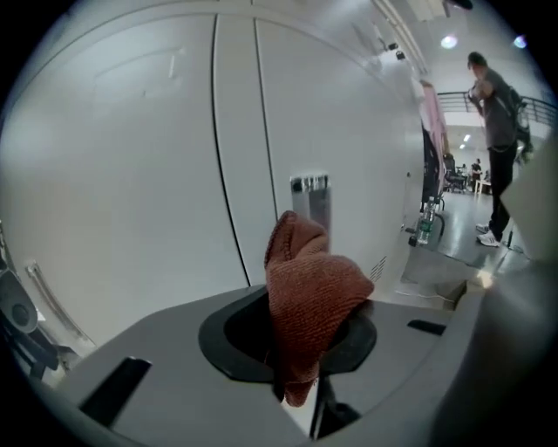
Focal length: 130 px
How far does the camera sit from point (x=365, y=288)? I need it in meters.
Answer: It's roughly 0.07 meters from the lens.
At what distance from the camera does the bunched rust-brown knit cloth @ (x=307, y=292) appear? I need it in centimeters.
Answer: Looks like 7 centimeters.
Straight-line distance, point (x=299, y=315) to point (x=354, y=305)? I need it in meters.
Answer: It comes to 0.03 meters.
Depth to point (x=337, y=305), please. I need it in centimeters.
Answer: 6 centimeters from the camera.
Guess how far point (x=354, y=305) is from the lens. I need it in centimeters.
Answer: It's about 6 centimeters away.
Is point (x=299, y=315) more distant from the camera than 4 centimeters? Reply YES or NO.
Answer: YES
